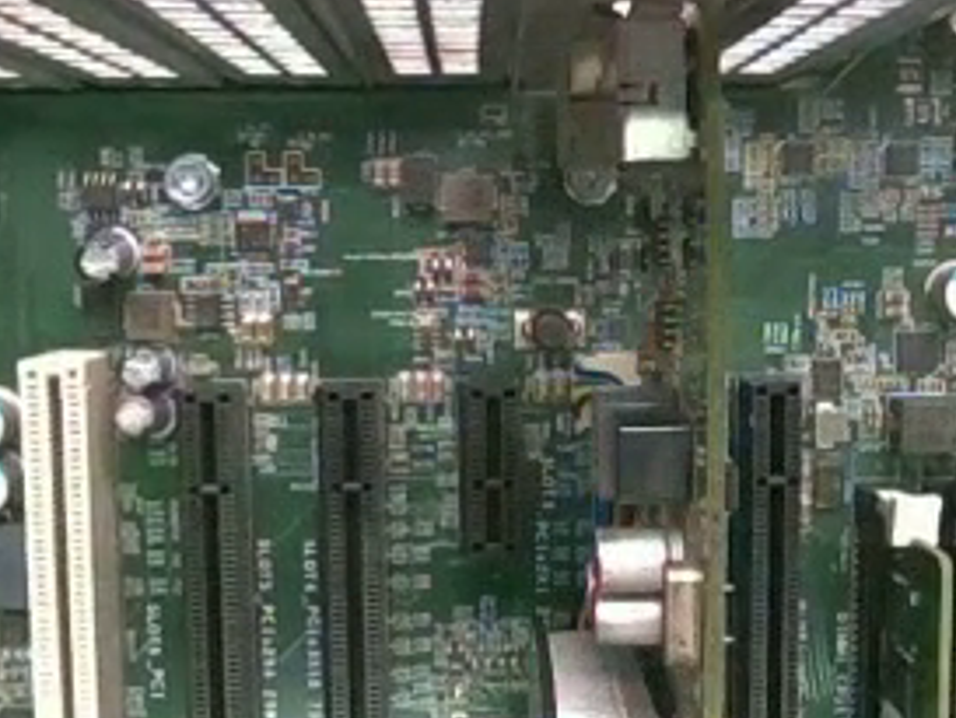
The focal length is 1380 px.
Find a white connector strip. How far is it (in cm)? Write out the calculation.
Pixel: (64, 387)
Endpoints: (33, 648), (121, 645)
Span in pixels = sqrt((121 - 33)^2 + (648 - 645)^2) = 88 px
True span: about 1.2 cm
Distance from the camera = focal length * true span / span in pixels = 1380 * 1.2 / 88 = 18.8 cm
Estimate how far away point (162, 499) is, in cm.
20.6
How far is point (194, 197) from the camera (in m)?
0.202
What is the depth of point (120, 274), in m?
0.200
